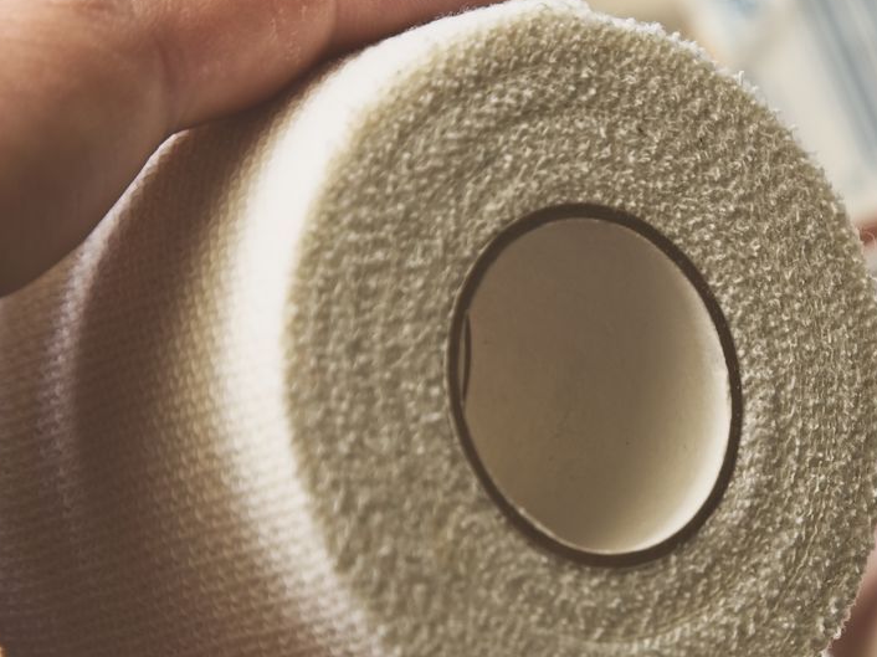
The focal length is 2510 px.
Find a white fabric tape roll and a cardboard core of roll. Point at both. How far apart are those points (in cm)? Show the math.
White fabric tape roll: at (435, 416), depth ≈ 16.7 cm
Cardboard core of roll: at (595, 383), depth ≈ 19.0 cm
Difference across the image ≈ 0.9 cm
Depth difference = 19.0 - 16.7 = 2.3 cm
Total distance = √(difference across the image² + depth difference²) = √(0.9² + 2.3²) = 2.5 cm
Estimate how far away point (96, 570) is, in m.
0.183
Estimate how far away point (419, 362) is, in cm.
16.7
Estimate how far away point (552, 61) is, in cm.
17.4
